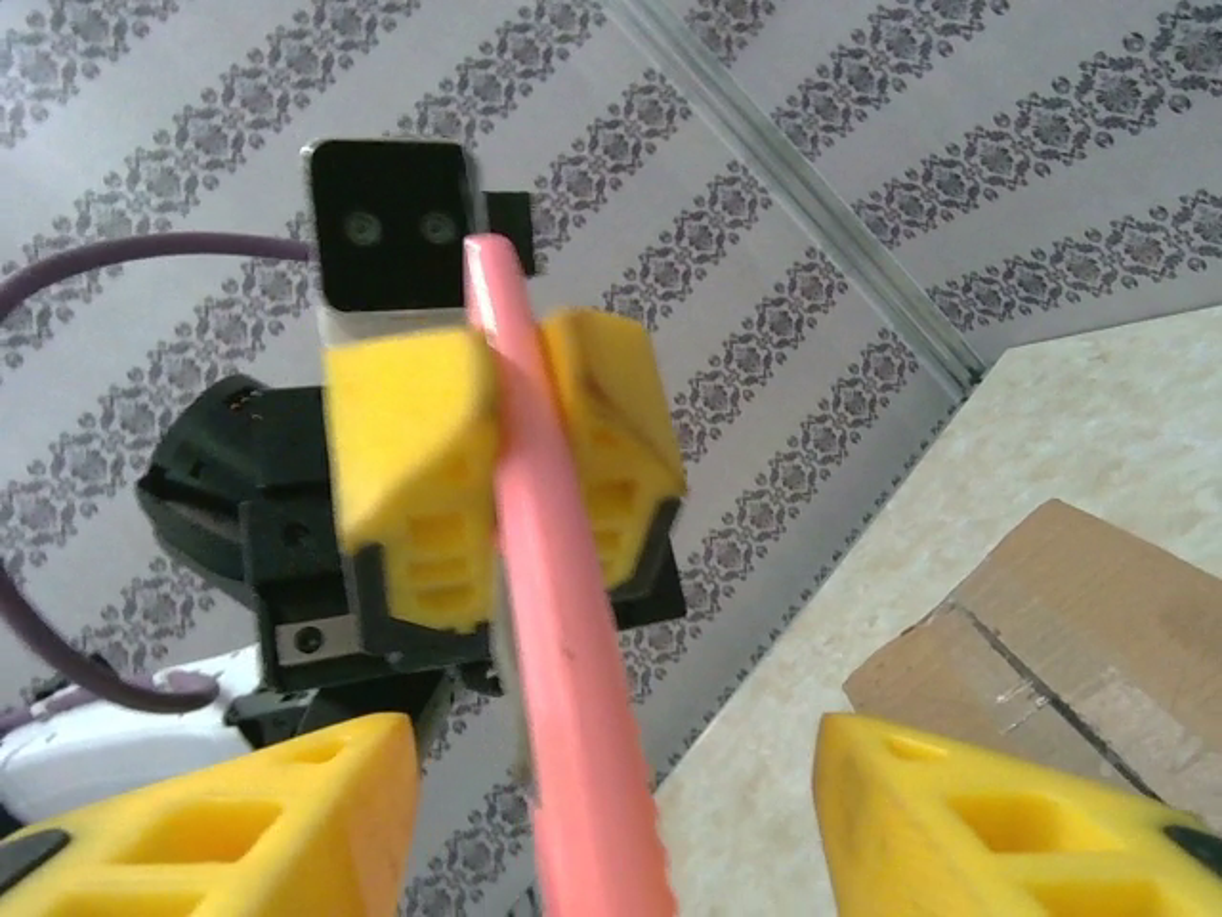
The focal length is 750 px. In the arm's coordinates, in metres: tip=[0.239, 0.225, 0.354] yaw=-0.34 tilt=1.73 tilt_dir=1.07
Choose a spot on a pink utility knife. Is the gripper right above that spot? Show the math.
Pink utility knife: at (575, 654)
Where the gripper would land: (616, 750)
Gap right in the picture ≈ 0.006 m (measured parallel to the ground, though from here the point appears left of the landing spot)
Gap up in the picture ≈ 0.002 m
Picture right, in the arm's axes = (cos(yaw), sin(yaw)) = (cos(-0.34), sin(-0.34)) = (0.943, -0.333)
Picture up, in the arm's axes = (-sin(yaw), cos(yaw)) = (0.333, 0.943)
Move = gap right · picture right + gap up · picture up = 0.006 · (0.943, -0.333) + 0.002 · (0.333, 0.943) = (0.006, 0.000) m
Goal = tip + move = (0.239, 0.225) + (0.006, 0.000) = (0.245, 0.225) m
Length of the move = √(0.006² + 0.000²) = 0.006 m
Lined up (within 0.02 m)? 0.006 < 0.02, so yes
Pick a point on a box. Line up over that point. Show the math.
Box: at (1072, 658)
Where the gripper would land: (616, 750)
Gap right in the picture ≈ 0.069 m
Gap up in the picture ≈ 0.171 m
Picture right, in the arm's axes = (cos(yaw), sin(yaw)) = (cos(-0.34), sin(-0.34)) = (0.943, -0.333)
Picture up, in the arm's axes = (-sin(yaw), cos(yaw)) = (0.333, 0.943)
Move = gap right · picture right + gap up · picture up = 0.069 · (0.943, -0.333) + 0.171 · (0.333, 0.943) = (0.122, 0.138) m
Goal = tip + move = (0.239, 0.225) + (0.122, 0.138) = (0.361, 0.363) m
Length of the move = √(0.122² + 0.138²) = 0.184 m
Lined up already (within 0.02 m)? 0.184 ≥ 0.02, so no
